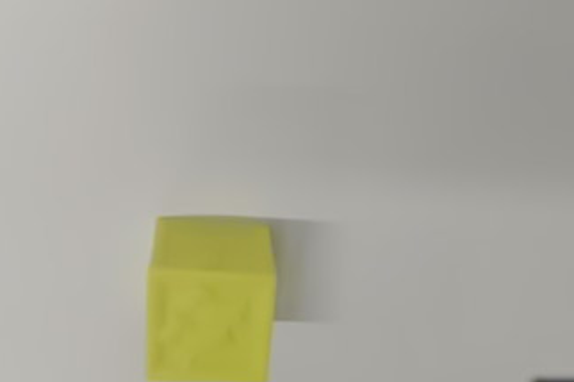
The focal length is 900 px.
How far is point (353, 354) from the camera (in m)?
0.454
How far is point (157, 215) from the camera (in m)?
0.431
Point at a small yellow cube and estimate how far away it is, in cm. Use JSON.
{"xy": [211, 288], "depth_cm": 38.3}
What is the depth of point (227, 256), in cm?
39.7
